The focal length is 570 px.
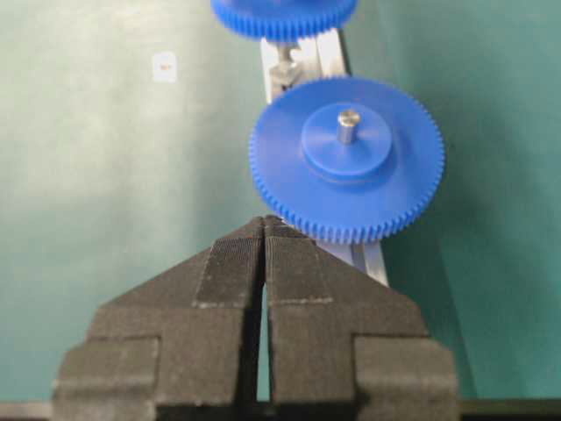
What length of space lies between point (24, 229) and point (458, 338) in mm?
295

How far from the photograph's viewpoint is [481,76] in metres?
0.44

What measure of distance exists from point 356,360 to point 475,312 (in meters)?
0.29

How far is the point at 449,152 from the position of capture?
409 millimetres

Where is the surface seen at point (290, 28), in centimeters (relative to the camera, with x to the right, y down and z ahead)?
(0.8, -10.6, 31.7)

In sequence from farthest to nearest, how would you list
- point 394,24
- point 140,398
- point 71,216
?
1. point 394,24
2. point 71,216
3. point 140,398

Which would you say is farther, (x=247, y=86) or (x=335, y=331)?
(x=247, y=86)

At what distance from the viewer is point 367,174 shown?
0.33 metres

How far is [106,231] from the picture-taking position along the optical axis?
15.35 inches

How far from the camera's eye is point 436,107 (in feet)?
1.41

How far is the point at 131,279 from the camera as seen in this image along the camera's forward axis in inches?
14.62

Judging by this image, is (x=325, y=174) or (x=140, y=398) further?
(x=325, y=174)

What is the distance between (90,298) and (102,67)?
20.3 centimetres

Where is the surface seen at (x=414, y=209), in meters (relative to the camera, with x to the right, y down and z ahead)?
(0.079, -0.006, 0.328)

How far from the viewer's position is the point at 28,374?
13.49 inches

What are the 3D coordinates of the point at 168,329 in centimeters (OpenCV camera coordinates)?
(-1.6, 1.7, 8.5)

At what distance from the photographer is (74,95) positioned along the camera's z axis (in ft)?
1.49

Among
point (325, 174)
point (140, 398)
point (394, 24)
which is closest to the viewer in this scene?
point (140, 398)

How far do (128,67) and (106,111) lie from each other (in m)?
0.05

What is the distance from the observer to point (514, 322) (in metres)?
0.35

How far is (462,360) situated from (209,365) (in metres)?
0.29

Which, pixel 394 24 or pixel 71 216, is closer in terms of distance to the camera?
pixel 71 216

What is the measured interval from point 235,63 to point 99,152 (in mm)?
130
